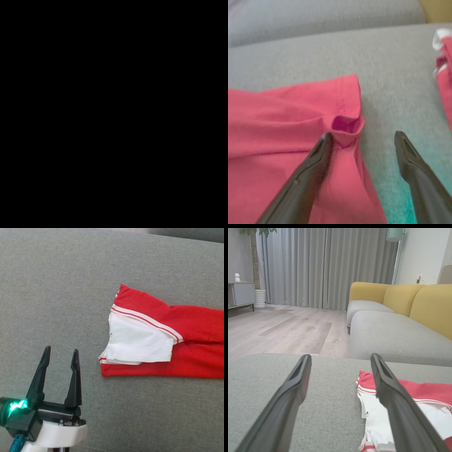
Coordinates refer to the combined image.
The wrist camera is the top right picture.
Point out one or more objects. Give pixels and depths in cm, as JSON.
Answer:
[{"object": "garment", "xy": [239, 124], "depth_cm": 11.5}]

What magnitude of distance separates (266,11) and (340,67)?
37.5cm

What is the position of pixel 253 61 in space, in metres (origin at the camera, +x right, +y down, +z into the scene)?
(-0.112, -0.066, 0.219)

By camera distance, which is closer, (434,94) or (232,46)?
(434,94)

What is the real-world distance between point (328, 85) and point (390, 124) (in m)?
0.060

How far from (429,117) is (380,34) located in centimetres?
15.8

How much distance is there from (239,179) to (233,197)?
12mm

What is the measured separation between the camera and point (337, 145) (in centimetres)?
10.6

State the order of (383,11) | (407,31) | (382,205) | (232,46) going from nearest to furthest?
1. (382,205)
2. (407,31)
3. (383,11)
4. (232,46)

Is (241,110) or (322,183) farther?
(241,110)

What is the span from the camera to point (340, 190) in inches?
3.21

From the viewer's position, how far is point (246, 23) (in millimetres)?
425

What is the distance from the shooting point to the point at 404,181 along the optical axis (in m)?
0.092

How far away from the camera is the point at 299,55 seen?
209 mm

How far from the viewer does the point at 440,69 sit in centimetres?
11.8

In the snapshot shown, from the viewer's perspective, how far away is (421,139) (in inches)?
4.23

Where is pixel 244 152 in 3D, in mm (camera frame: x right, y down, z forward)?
(-64, 28, 110)

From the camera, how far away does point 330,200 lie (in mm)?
81
